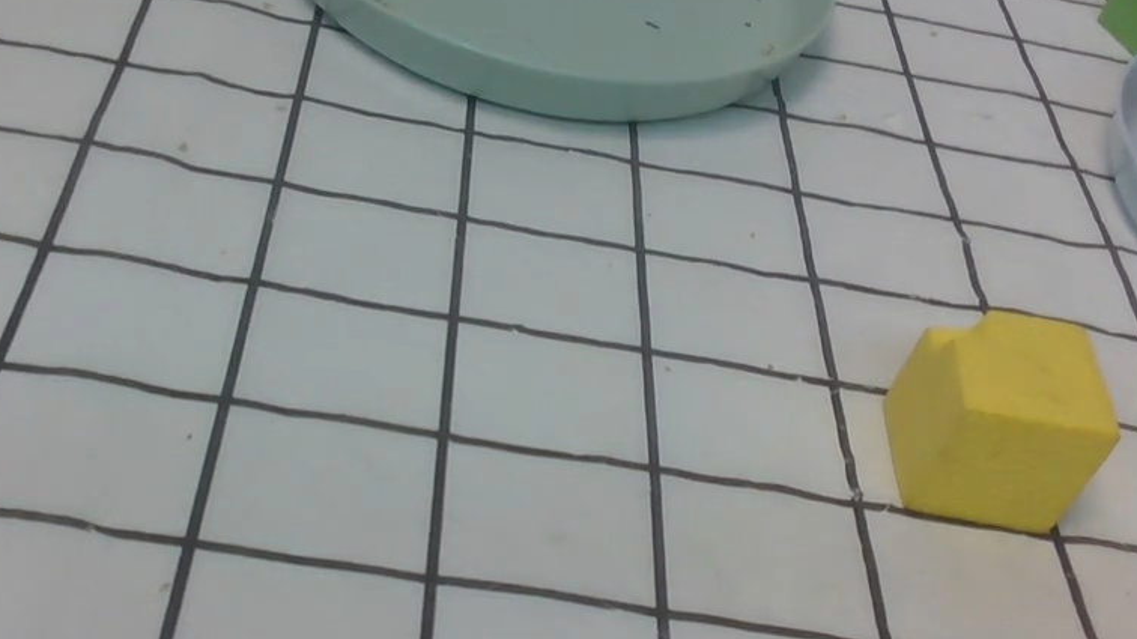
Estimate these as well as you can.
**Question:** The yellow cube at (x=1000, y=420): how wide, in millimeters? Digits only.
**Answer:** 50

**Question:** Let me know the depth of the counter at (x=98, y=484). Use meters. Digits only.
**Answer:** 0.263

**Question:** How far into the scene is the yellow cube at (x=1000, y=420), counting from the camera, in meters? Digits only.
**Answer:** 0.282

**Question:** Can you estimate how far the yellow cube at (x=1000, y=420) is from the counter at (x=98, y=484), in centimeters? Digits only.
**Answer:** 18.3

